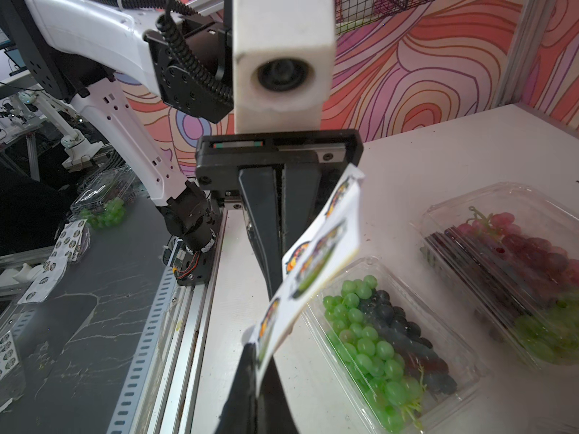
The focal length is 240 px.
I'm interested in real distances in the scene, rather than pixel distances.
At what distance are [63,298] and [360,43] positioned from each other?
0.899 meters

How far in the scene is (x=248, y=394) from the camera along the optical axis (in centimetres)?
6.8

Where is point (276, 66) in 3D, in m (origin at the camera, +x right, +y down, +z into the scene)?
(-0.005, -0.049, 0.085)

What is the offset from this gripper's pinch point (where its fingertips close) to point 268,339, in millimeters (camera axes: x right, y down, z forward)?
(4, -12, -13)

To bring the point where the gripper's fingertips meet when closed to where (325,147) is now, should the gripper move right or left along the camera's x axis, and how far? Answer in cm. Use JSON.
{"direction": "right", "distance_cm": 3.3}

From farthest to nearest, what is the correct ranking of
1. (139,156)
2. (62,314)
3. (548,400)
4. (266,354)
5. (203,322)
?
(62,314)
(203,322)
(139,156)
(548,400)
(266,354)

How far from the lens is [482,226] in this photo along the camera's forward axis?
383 mm

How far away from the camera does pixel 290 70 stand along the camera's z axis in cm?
8.8

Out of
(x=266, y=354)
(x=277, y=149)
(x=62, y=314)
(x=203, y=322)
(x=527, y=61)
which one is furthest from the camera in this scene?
(x=527, y=61)

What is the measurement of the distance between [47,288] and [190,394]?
1.555 ft

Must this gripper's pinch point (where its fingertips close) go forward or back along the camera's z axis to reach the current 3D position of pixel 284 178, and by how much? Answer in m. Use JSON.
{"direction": "forward", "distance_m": 0.045}

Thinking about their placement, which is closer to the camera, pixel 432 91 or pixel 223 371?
pixel 223 371

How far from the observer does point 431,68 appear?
2.130 feet

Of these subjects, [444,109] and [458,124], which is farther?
[444,109]

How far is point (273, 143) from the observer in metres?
0.150

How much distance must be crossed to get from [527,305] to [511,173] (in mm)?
307

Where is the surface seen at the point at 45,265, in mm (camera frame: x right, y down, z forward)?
(-639, 119, 561)

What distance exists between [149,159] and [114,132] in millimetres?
60

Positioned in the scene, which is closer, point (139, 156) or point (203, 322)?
point (139, 156)

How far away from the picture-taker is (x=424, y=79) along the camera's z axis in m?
0.663

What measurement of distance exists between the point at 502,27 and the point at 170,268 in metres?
0.892

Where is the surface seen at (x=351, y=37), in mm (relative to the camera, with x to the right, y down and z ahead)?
(141, -390, 589)

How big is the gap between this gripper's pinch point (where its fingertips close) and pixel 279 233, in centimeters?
5.7

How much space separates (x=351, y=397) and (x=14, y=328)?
0.719 meters

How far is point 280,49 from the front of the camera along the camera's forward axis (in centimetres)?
7.5

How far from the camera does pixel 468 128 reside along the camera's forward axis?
0.632m

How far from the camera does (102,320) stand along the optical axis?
1.472ft
